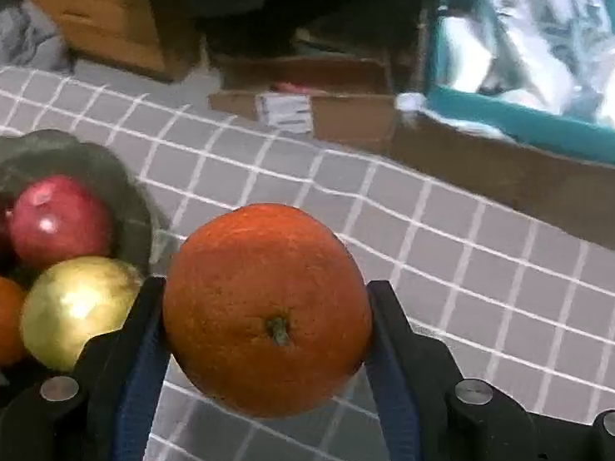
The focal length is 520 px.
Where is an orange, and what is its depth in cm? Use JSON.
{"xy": [269, 309], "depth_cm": 8.7}
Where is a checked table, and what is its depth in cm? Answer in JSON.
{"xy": [536, 292], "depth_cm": 30.1}
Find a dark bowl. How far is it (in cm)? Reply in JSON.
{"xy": [119, 177], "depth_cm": 34.0}
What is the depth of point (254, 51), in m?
0.831
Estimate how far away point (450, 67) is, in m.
0.517
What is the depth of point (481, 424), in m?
0.063
